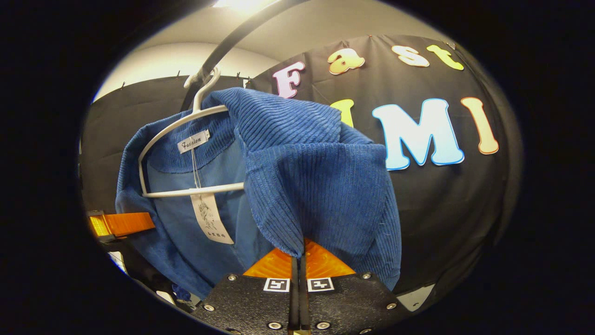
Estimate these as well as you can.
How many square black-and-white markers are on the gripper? There are two square black-and-white markers on the gripper.
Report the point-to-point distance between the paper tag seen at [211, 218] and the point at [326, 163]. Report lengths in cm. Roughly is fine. 16 cm.
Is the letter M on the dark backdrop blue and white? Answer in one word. Yes
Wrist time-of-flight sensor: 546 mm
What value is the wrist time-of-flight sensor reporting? The wrist time-of-flight sensor is reporting 546 mm.
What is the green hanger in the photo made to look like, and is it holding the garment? The hanger is white, not green, and it is a plain clothes hanger with the garment on it.
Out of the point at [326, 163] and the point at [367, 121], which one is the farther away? The point at [367, 121].
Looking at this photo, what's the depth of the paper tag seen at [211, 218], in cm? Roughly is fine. 16 cm.
